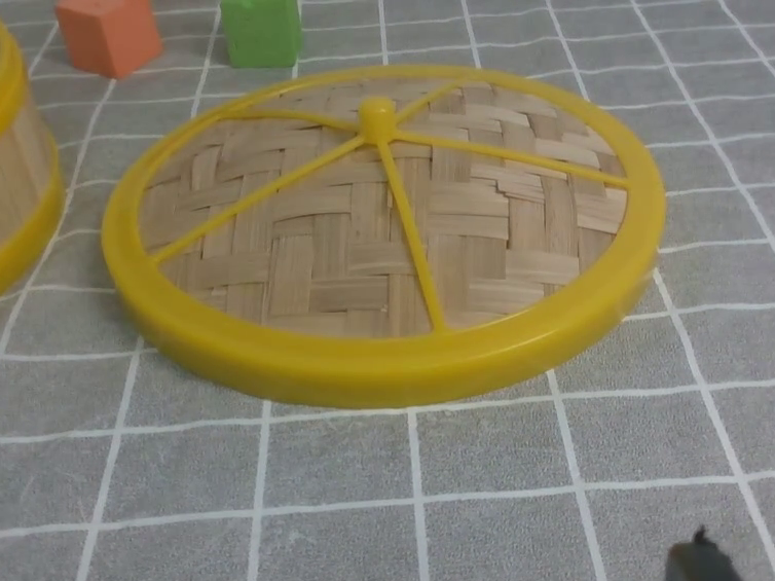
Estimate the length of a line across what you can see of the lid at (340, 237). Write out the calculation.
Physical size ~ 21.3 cm
Edges: (102, 237), (661, 237)
Apparent size = 661 - 102 = 559 px
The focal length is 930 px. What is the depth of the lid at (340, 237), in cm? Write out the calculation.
Depth = focal length * physical size / apparent size = 930 * 21.3 / 559 = 35.4 cm
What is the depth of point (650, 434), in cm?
29.6
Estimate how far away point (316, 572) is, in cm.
26.7
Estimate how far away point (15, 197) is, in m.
0.370
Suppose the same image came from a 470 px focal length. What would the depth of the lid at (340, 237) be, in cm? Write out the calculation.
Depth = focal length * physical size / apparent size = 470 * 21.3 / 559 = 17.9 cm
